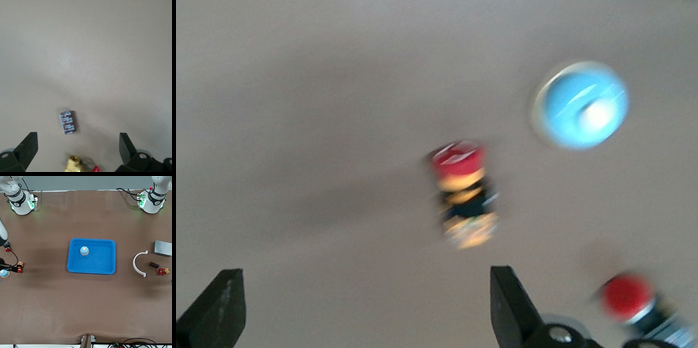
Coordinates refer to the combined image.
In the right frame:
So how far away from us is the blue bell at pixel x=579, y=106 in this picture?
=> 11.7 inches.
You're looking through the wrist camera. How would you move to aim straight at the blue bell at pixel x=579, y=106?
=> Right: 5.7 inches, then up: 2.2 inches.
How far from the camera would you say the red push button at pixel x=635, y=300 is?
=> 13.5 inches.
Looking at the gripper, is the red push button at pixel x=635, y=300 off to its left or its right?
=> Right.
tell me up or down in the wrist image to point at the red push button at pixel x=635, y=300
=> Down.
